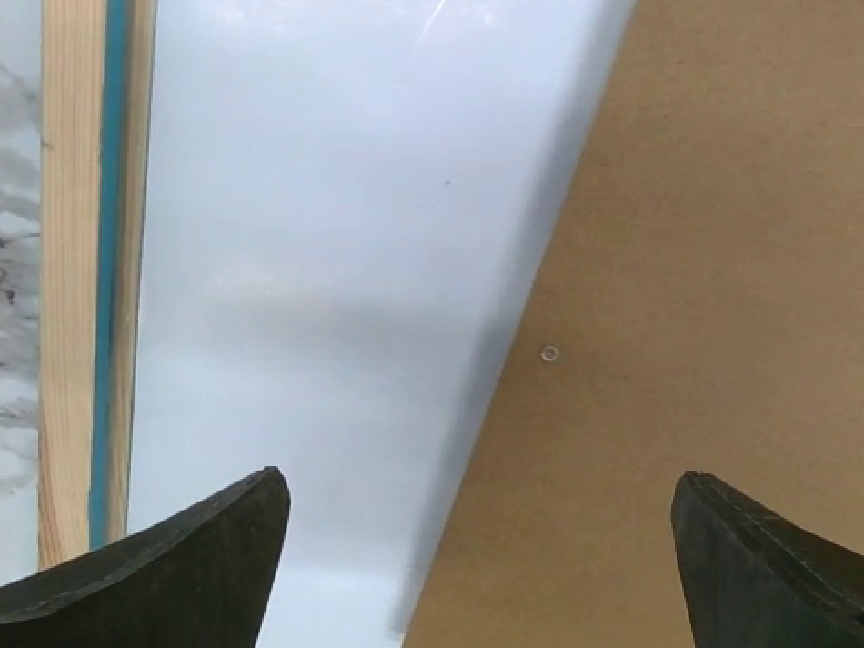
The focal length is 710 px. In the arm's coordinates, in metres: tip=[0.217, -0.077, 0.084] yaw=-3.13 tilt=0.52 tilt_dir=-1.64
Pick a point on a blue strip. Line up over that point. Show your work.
Blue strip: pixel (115, 60)
Where the gripper would land: (482, 376)
Offset right in the picture ≈ -0.089 m
Offset up in the picture ≈ 0.088 m
Picture right, in the arm's axes = (cos(yaw), sin(yaw)) = (cos(-3.13), sin(-3.13)) = (-1.000, -0.012)
Picture up, in the arm's axes = (-sin(yaw), cos(yaw)) = (0.012, -1.000)
Move = offset right × picture right + offset up × picture up = -0.089 × (-1.000, -0.012) + 0.088 × (0.012, -1.000) = (0.090, -0.087) m
New position = tip + move = (0.217, -0.077) + (0.090, -0.087) = (0.307, -0.164) m
Length of the move = √(0.090² + (-0.087)²) = 0.125 m
Already lined up (within 0.02 m)? 0.125 ≥ 0.02, so no
